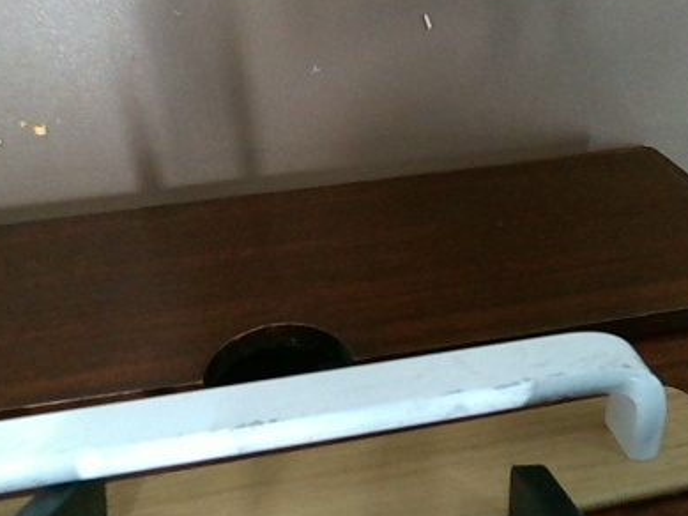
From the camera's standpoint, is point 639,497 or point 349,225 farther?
point 349,225

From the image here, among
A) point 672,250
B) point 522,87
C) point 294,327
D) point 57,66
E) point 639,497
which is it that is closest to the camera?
point 639,497

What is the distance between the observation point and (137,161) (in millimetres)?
263

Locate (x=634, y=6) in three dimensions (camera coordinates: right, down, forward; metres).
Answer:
(0.114, -0.099, 0.260)

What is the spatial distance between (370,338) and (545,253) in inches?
2.72

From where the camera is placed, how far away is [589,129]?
11.30 inches

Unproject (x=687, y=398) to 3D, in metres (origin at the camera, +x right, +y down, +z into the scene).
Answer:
(0.082, 0.034, 0.165)

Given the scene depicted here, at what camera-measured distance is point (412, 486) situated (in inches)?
5.92

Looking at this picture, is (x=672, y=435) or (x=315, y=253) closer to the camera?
(x=672, y=435)

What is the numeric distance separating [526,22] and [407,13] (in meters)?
0.047

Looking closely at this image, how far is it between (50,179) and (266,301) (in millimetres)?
112

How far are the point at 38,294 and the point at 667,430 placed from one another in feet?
0.602

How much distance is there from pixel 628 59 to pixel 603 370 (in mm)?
178

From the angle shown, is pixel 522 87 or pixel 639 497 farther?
pixel 522 87

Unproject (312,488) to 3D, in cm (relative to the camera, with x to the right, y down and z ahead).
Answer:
(-0.7, 5.0, 15.2)

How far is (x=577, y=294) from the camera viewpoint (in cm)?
20.1

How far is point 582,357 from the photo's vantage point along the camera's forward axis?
0.469 ft

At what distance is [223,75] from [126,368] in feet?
0.385

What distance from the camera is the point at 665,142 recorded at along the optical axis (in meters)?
0.296

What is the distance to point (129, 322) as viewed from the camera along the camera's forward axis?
8.01 inches

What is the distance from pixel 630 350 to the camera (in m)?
0.147

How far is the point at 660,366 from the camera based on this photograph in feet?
0.593

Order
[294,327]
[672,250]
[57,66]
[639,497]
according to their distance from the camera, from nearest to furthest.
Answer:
[639,497]
[294,327]
[672,250]
[57,66]
